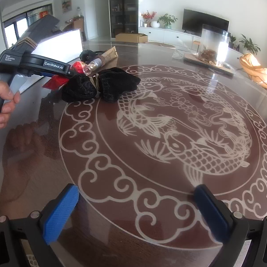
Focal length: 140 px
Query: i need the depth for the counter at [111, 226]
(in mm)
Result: The estimated depth of the counter at [111, 226] from the camera is 91 millimetres.
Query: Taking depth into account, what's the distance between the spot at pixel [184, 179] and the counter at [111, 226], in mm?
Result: Measured in 3D, the distance from the spot at pixel [184, 179] to the counter at [111, 226] is 79 millimetres.
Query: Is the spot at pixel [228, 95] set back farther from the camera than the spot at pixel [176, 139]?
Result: yes
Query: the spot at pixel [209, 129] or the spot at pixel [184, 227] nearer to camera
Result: For the spot at pixel [209, 129] versus the spot at pixel [184, 227], closer to the camera is the spot at pixel [184, 227].
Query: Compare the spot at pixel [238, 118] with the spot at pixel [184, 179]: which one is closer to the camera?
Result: In this photo, of the spot at pixel [238, 118] and the spot at pixel [184, 179], the one closer to the camera is the spot at pixel [184, 179].
